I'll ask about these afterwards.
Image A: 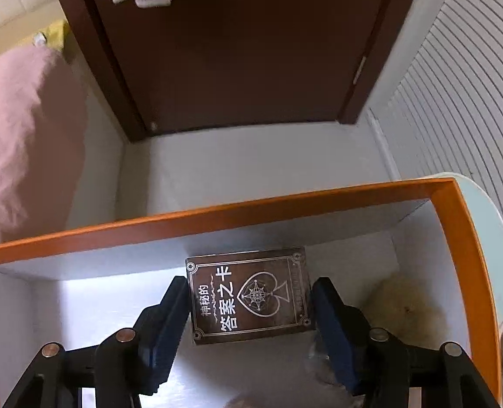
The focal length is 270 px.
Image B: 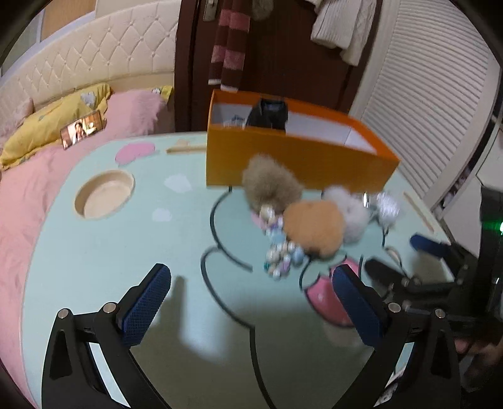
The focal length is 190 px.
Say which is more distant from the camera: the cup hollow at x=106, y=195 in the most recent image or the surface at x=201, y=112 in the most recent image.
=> The surface at x=201, y=112 in the most recent image is further away.
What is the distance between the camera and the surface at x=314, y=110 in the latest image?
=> Depth: 0.260 metres.
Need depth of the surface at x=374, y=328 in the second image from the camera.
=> The camera is 0.057 metres from the surface at x=374, y=328 in the second image.
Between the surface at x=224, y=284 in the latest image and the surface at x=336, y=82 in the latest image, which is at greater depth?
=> My answer is the surface at x=336, y=82 in the latest image.
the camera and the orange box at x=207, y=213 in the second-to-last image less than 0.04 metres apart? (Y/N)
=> N
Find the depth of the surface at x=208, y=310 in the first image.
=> 0.111 metres, roughly.
